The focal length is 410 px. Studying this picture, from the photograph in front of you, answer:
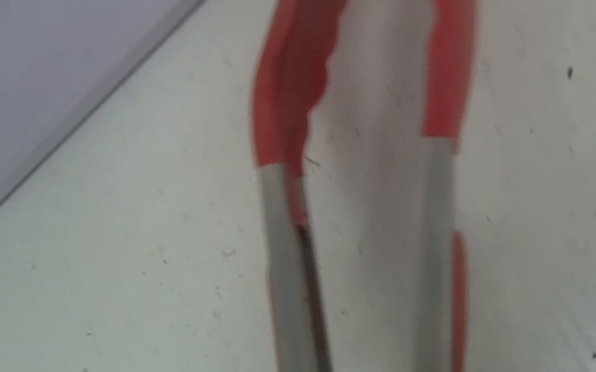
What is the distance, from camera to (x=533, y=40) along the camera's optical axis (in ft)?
0.374

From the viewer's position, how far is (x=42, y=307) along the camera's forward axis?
0.173 m

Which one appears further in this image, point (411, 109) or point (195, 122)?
point (195, 122)

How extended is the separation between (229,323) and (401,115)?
0.286ft

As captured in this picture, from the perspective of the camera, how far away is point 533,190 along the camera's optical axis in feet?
0.370

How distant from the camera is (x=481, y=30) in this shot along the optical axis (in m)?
0.119

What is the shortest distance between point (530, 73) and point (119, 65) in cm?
14.4

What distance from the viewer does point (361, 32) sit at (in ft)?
0.434

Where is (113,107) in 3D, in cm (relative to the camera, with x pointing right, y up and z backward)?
(-6.9, 2.8, -16.5)

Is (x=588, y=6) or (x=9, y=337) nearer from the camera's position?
(x=588, y=6)

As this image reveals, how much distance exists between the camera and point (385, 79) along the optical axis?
0.129 meters

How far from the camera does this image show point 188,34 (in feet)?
0.505

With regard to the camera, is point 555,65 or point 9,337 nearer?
point 555,65

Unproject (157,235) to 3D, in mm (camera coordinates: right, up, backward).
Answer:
(-50, -17, -156)

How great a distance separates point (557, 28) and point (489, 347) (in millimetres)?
89

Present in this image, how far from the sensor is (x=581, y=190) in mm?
108

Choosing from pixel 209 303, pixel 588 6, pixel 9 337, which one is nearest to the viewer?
pixel 588 6

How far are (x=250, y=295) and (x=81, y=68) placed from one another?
10.6cm

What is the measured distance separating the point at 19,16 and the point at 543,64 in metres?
0.198

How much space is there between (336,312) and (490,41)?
9.2 cm

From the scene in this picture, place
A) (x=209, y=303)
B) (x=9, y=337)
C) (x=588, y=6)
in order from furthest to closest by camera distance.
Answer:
(x=9, y=337) > (x=209, y=303) > (x=588, y=6)

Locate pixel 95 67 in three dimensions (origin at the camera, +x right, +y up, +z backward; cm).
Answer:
(-7.6, 4.3, -16.6)

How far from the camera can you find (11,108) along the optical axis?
179mm
